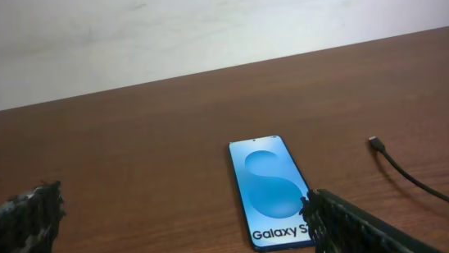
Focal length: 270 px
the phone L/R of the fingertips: right
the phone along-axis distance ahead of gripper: 17.0 cm
